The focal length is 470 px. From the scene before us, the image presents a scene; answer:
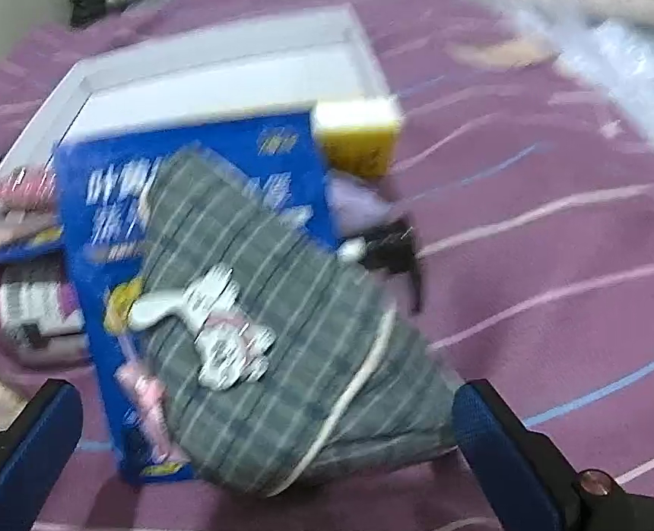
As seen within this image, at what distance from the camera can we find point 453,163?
24.1cm

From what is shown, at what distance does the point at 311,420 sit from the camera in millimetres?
118

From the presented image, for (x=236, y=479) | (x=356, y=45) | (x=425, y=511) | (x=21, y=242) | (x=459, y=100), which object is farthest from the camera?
(x=356, y=45)

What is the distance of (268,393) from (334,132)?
12.1cm

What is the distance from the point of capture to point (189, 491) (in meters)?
0.138

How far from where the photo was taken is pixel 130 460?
0.139 meters

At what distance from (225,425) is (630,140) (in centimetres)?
31.9

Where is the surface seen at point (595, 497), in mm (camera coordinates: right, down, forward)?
(48, 40, 64)

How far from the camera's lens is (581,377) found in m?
0.157

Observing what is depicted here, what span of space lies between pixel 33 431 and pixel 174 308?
0.050 meters

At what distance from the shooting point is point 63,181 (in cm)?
13.8

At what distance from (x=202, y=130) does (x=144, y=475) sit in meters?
0.125

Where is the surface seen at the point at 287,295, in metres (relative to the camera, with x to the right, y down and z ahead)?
(-0.011, 0.008, 0.126)

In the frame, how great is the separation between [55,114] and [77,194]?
0.269m

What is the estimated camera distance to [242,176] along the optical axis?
0.166m

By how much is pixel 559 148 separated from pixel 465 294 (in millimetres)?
109

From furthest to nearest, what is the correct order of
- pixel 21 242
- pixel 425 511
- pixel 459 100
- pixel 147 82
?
pixel 147 82 → pixel 459 100 → pixel 21 242 → pixel 425 511

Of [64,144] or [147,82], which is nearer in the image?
[64,144]

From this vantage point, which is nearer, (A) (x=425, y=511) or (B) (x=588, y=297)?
(A) (x=425, y=511)

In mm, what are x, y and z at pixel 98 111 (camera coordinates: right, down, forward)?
(-205, -141, 372)

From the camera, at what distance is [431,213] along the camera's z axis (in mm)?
221

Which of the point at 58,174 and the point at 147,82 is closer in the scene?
the point at 58,174

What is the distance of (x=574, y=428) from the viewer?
0.147 meters
